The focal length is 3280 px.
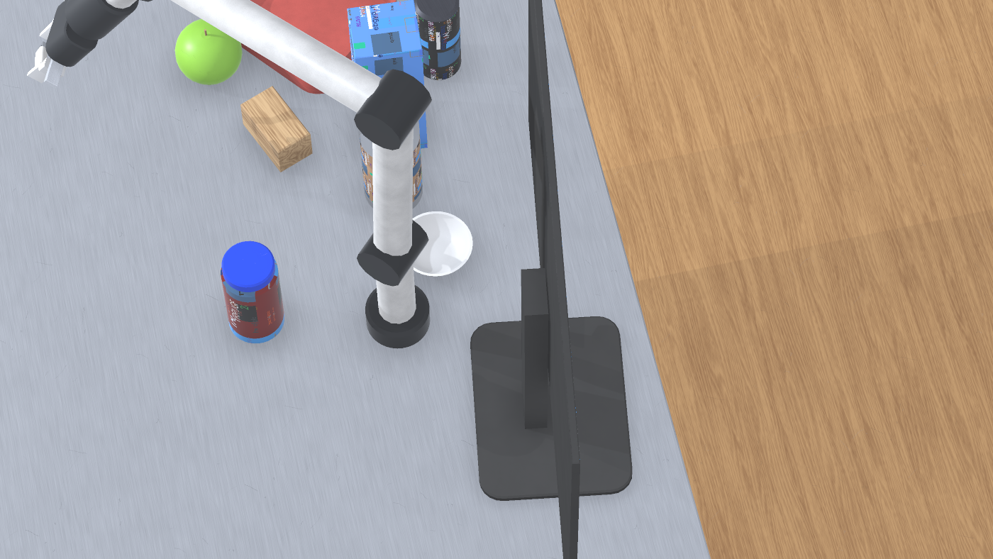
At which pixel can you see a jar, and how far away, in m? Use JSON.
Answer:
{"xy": [252, 292], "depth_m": 3.617}

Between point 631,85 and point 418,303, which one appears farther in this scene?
point 631,85

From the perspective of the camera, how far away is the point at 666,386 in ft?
15.10

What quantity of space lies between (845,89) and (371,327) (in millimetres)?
1350

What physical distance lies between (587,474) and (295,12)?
0.70 metres

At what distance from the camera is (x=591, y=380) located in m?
3.69

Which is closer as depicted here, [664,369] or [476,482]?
[476,482]

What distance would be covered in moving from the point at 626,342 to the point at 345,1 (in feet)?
1.86

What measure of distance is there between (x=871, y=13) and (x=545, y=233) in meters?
1.61

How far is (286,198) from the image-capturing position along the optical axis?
3813mm

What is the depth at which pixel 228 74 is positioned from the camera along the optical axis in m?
3.85

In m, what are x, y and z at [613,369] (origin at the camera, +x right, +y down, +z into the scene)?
(0.131, 0.102, 3.691)

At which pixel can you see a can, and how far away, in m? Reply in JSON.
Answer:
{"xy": [440, 37], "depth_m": 3.802}

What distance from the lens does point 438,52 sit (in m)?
3.83

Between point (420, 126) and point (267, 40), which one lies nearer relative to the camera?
point (267, 40)

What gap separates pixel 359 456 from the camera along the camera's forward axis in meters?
3.65

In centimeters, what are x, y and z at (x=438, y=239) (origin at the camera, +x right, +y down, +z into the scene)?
(-6.7, -4.6, 378.0)

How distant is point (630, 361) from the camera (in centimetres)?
370.7

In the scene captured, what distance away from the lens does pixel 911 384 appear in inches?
181.05
